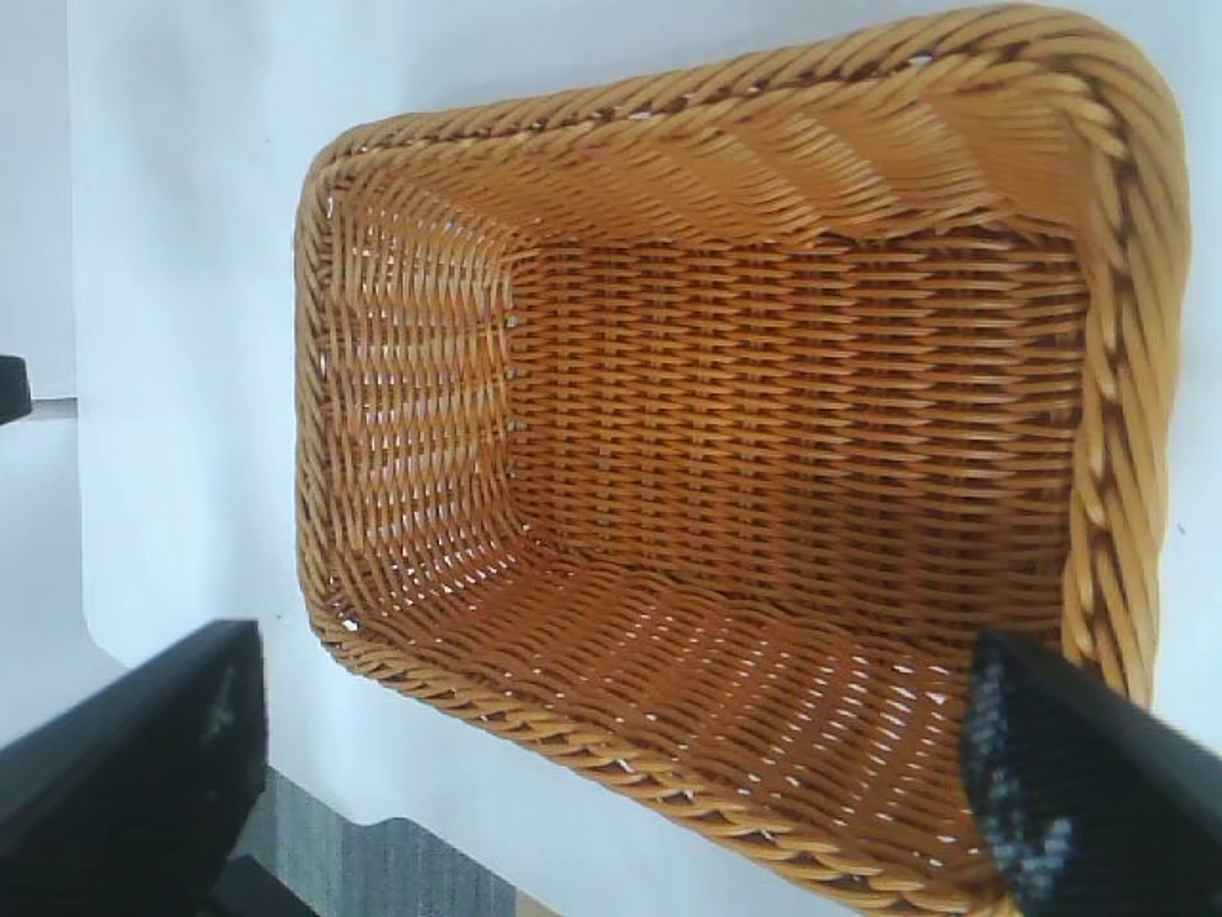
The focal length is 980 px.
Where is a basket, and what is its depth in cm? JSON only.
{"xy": [728, 386], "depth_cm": 32.2}
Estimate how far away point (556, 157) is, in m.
0.272
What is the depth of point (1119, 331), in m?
0.173
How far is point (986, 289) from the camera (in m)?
0.267
